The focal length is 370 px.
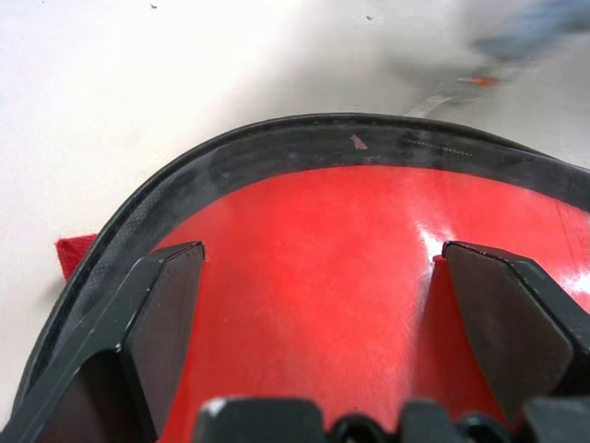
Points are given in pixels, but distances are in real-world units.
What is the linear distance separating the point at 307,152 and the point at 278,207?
26 mm

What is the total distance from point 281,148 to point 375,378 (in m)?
0.08

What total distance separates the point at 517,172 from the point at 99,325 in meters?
0.14

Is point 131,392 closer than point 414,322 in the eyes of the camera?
Yes

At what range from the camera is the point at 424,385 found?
3.50 inches

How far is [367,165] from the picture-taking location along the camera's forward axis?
0.13m

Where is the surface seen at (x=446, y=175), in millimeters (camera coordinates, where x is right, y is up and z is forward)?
(53, 16, 126)

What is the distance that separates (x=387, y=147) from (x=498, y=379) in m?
0.08

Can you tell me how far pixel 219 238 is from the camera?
11.2 centimetres

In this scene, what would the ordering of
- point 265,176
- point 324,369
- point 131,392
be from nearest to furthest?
point 131,392 < point 324,369 < point 265,176

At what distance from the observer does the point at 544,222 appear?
117 millimetres

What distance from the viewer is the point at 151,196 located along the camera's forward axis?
0.373ft

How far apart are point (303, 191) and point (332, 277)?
0.03 meters

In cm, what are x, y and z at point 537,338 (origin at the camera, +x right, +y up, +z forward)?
(4.5, -2.1, 6.6)

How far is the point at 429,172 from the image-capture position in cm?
12.7

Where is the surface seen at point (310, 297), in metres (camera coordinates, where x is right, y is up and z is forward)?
(0.004, -0.021, 0.101)

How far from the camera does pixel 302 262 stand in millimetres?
107

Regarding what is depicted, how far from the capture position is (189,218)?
0.12 metres

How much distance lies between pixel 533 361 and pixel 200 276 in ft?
0.27

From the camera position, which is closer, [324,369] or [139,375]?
[139,375]

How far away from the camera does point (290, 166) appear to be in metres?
0.13

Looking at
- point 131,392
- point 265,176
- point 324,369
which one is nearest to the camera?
point 131,392

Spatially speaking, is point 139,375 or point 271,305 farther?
point 271,305
